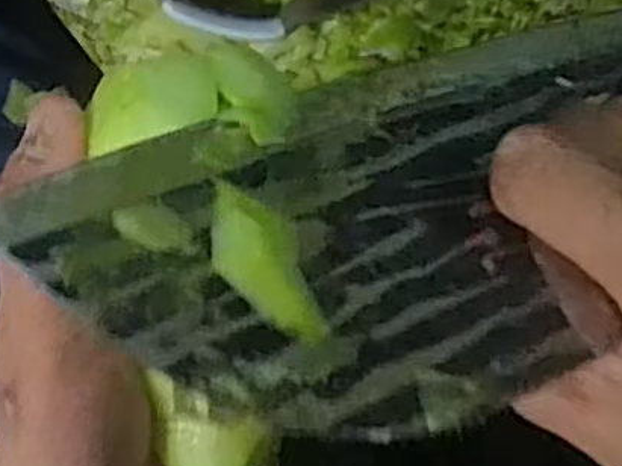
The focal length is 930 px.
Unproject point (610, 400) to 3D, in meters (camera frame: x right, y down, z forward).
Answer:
(0.062, 0.035, 0.218)

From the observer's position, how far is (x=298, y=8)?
804 millimetres

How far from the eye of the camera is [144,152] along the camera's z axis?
19.2 centimetres

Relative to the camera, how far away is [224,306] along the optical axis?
17.7 centimetres

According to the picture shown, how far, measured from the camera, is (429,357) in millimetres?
189

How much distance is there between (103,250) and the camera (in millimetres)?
172

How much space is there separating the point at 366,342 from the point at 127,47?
0.749 metres

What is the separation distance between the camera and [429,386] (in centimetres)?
18.4

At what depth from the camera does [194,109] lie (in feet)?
0.683

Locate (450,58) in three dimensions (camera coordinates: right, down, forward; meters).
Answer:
(0.037, -0.049, 0.263)

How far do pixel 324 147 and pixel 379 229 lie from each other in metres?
0.024

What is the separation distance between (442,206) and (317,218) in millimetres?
33

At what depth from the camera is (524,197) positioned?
0.212 metres

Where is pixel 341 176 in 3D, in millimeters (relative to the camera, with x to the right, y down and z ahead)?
(6, -13, 212)

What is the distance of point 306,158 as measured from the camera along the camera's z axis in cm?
21.0
